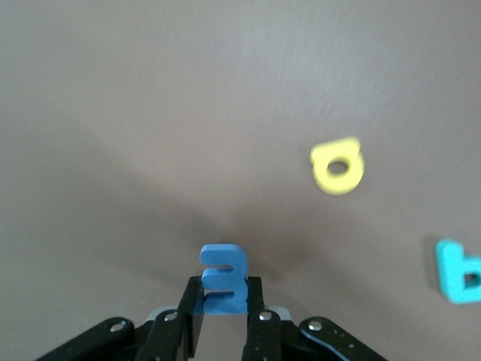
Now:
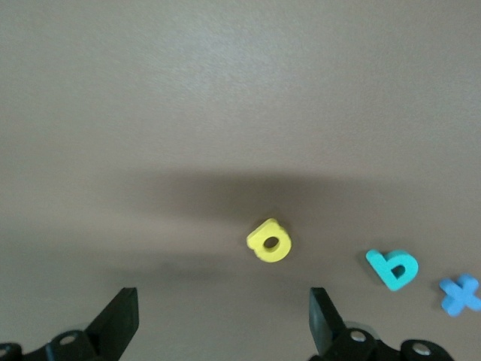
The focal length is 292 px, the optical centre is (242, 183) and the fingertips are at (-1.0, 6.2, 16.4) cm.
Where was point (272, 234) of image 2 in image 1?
[347, 155]
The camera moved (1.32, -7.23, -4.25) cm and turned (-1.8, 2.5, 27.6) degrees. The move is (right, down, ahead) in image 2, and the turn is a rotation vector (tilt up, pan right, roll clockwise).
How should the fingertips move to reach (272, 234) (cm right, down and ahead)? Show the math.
Match in image 1: (347, 155)
Lens distortion: small
With the camera's turn undone = (347, 155) rotated by (1.8, -2.5, -27.6) degrees = (307, 104)
Parallax in y = 104 - 234 = -130 px
Pixels from centre = 104 - 183 = -79 px
Depth = (focal length * move down - pixels from centre * move ahead) / parallax = (292 * (-7.23) - (-79) * (-4.25)) / (-130) = (-2111.16 - 335.75) / (-130) = -2446.91 / (-130) = 18.8 cm
Right of the camera = (x - centre x) * depth / focal length = (272 - 242) * 18.8 / 292 = 1.9 cm
Down from the camera = (y - centre y) * depth / focal length = (234 - 183) * 18.8 / 292 = 3.3 cm
From the fingertips = (right, down, depth) - fingertips = (1.9, 3.3, 18.8) - (-1.0, 6.2, 16.4) = (2.9, -2.9, 2.4) cm
Between the fingers? no
